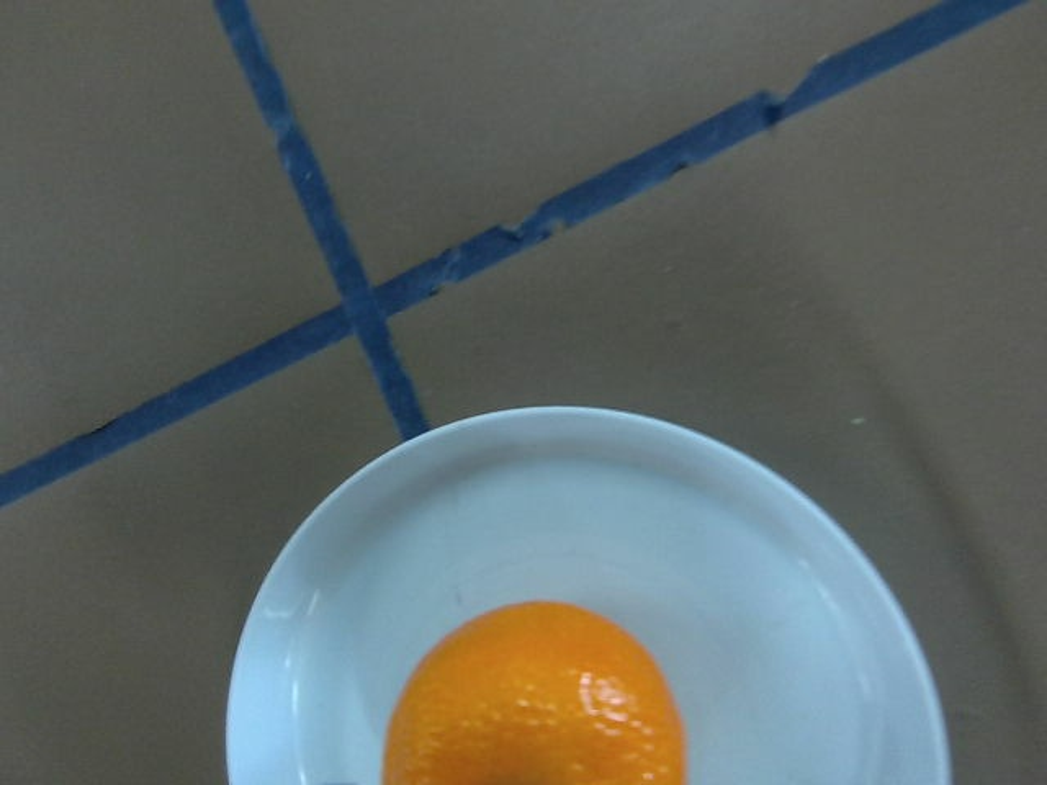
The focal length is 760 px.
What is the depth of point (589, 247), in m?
0.213
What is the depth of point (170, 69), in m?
0.237
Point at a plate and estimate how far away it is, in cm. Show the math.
Location: (627, 515)
Edge pixels: (257, 596), (890, 596)
Size in the image = 890 - 257 = 633 px
Actual size ~ 16.5 cm
Depth = focal length * actual size / size in the image = 760 * 16.5 / 633 = 19.8 cm
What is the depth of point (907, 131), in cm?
19.8
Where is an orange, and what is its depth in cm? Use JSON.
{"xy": [540, 694], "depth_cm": 17.3}
